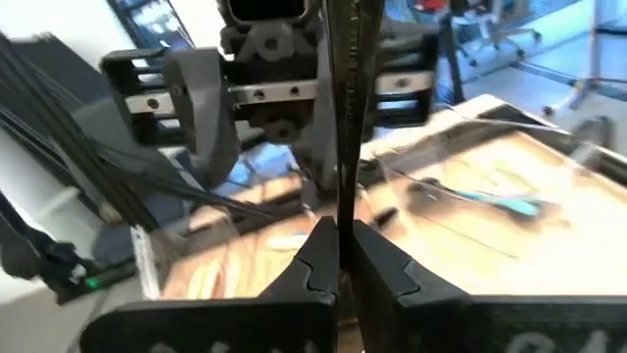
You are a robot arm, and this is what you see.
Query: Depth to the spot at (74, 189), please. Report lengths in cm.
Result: ~177.0cm
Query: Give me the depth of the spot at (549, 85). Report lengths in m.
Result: ~2.297m
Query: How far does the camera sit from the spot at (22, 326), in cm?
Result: ~235.5cm
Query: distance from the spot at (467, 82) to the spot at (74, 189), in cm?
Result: ~308.5cm
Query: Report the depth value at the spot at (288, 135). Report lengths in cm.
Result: ~20.6cm
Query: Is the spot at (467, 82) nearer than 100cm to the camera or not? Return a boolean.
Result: false
